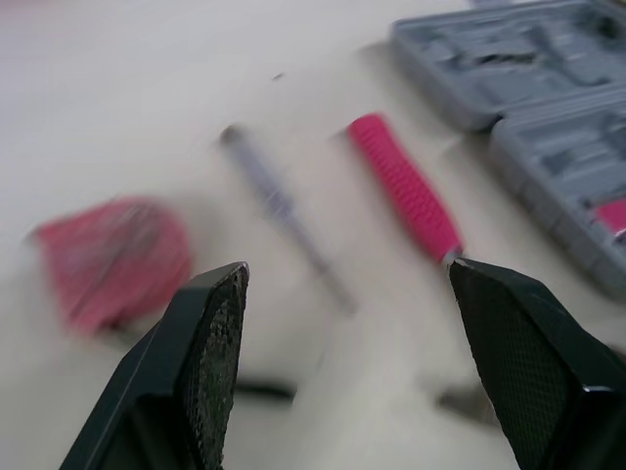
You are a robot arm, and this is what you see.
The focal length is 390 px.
Is it the spot at (419, 101) or the spot at (302, 300) that's farther from the camera? Reply in plain English.
Answer: The spot at (419, 101) is the farther one.
The spot at (309, 338) or the spot at (553, 376): which one is nearer the camera? Reply in plain English.
Answer: The spot at (553, 376) is closer.
How far does the spot at (302, 300) sit from the spot at (553, 376) in meters? Reply in plain English.
Answer: My estimate is 0.113m.
